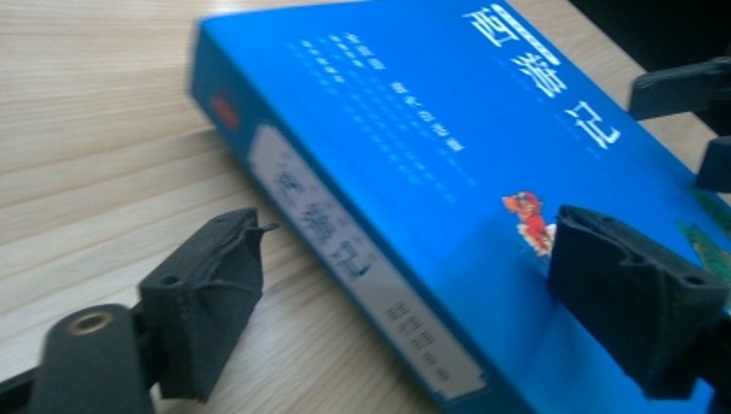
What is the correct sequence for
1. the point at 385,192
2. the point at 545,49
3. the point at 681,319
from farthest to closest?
the point at 545,49, the point at 385,192, the point at 681,319

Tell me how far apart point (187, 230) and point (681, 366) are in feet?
0.404

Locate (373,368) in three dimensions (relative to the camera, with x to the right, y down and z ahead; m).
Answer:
(0.002, 0.050, 0.117)

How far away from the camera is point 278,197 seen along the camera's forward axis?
109 millimetres

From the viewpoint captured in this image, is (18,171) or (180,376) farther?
(18,171)

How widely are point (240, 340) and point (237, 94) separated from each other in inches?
2.73

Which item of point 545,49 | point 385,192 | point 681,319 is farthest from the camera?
point 545,49

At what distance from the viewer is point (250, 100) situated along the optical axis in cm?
10.1

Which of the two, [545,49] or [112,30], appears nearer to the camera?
[112,30]

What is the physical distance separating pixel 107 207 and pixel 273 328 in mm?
61

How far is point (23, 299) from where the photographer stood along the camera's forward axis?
0.091 meters

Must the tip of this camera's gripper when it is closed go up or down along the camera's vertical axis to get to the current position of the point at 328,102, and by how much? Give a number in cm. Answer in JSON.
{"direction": "up", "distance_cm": 3.7}

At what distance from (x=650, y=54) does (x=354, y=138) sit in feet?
1.792

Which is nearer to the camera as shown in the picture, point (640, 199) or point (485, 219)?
point (485, 219)

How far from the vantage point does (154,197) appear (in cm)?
11.8

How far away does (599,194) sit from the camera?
0.427 ft

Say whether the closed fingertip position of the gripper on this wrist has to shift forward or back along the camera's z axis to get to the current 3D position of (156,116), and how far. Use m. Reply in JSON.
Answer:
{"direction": "forward", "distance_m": 0.019}

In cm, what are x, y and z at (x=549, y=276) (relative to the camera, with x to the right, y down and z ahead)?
(4.6, 1.7, 9.3)

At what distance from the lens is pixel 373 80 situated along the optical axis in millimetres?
119

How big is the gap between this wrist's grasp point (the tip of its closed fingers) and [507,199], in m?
0.036

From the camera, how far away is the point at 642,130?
7.32 inches

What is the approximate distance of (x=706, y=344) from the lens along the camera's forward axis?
0.060 m

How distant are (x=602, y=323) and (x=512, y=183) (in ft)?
0.178

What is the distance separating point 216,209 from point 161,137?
0.034 m

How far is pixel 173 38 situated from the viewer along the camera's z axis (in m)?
0.156

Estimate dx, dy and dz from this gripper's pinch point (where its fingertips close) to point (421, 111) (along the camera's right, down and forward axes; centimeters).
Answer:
(0.8, -3.8, 0.8)

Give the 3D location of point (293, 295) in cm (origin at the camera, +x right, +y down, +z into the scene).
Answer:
(-2.3, 2.8, 11.9)
